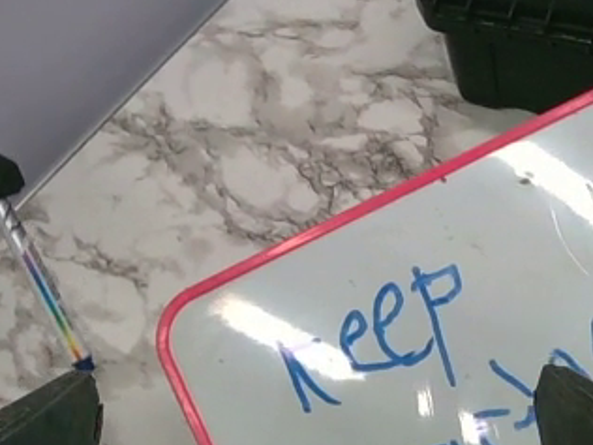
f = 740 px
is the camera less than 70 cm away from the spot at pixel column 404, row 306 yes
Between the spot at pixel column 323, row 429 and the spot at pixel column 417, row 248, how far is it? Use a full sentence. The spot at pixel column 323, row 429 lies at a distance from the spot at pixel column 417, row 248 of about 9.3 cm.
Any idea how far the spot at pixel column 348, row 256 is from the spot at pixel column 314, row 419? Use a full sentence. Going straight from the spot at pixel column 348, row 256 to the spot at pixel column 314, row 419 covers 7.6 cm.
Identify the one closer to the camera: the spot at pixel column 323, row 429 or the spot at pixel column 436, row 89. Use a full sentence. When the spot at pixel column 323, row 429 and the spot at pixel column 436, row 89 are compared by distance to the camera, the closer is the spot at pixel column 323, row 429.
Please report the distance between the lens and the spot at pixel column 340, row 348. Use a full sentence. The distance between the lens and the spot at pixel column 340, row 348 is 33.3 cm.
Tell me the distance from the viewpoint to the spot at pixel column 314, row 419. Use a full sentence. The distance from the camera to the spot at pixel column 314, row 419 is 32.8 cm.
What's the depth of the spot at pixel column 348, row 256 in this frame? Use a full sentence. From the look of it, the spot at pixel column 348, row 256 is 34.0 cm from the camera.
depth of the spot at pixel column 417, row 248
Use a full sentence. The distance between the lens and the spot at pixel column 417, row 248 is 33.7 cm.
